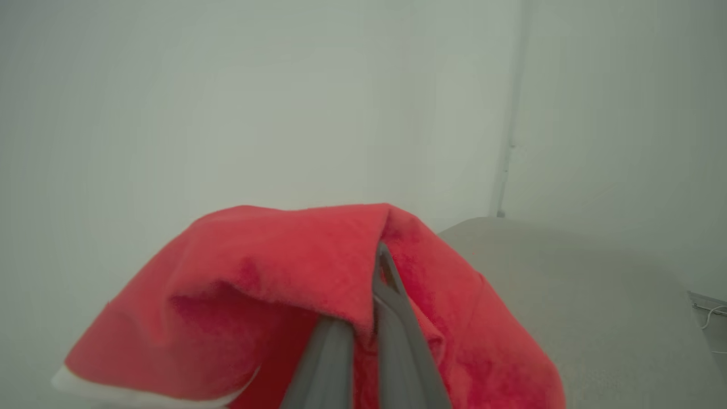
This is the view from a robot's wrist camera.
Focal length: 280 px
**camera to pixel (169,97) distance pls
Answer in a sentence.**
The camera depth at pixel (169,97) is 37.3 cm.

**Give the depth of pixel (216,142) relative to the camera. Answer in a sentence.**
From the lens, pixel (216,142) is about 43.5 cm away.

**From where this photo was taken, how far away is pixel (175,116)? Answer in a sentence.**
Pixel (175,116) sits 38.5 cm from the camera.

**What's the camera's distance to pixel (128,93)? Answer in a sentence.**
Judging by eye, pixel (128,93) is 34.1 cm from the camera.

**What distance is pixel (352,149) from the camera at? Answer in a sentence.**
Pixel (352,149) appears at a camera distance of 60.7 cm.

**Next: pixel (193,129) or pixel (166,32), which is closer to the camera? Answer in a sentence.**
Looking at pixel (193,129) and pixel (166,32), the camera sits closer to pixel (166,32).

**What is the direct line distance between pixel (169,97) and pixel (352,149)? Answer in a sentence.**
distance from pixel (169,97) to pixel (352,149) is roughly 33.7 cm

